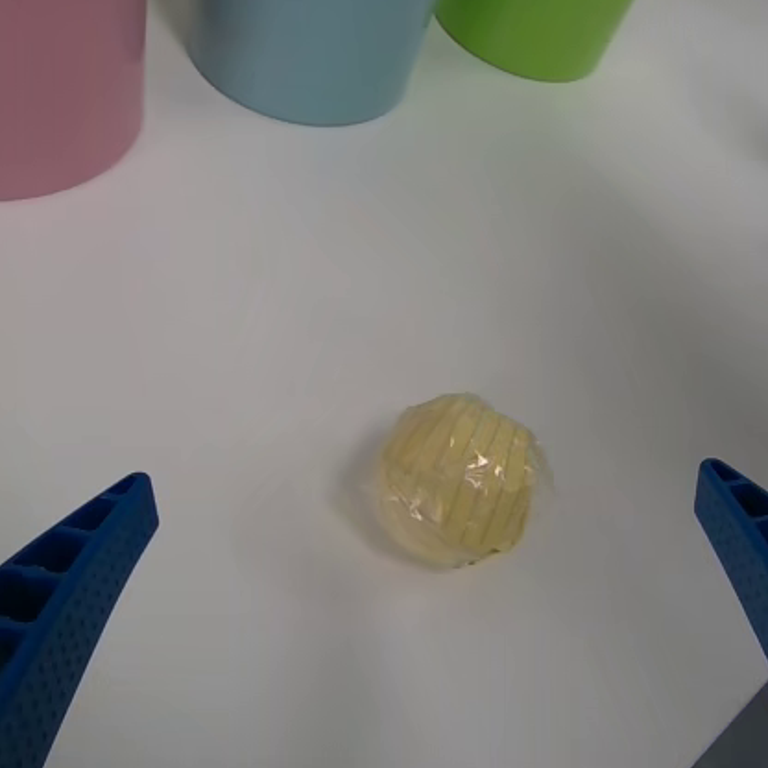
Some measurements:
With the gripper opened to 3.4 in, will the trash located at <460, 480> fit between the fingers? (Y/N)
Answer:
Y.
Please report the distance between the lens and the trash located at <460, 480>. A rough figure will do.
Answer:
0.28 m.
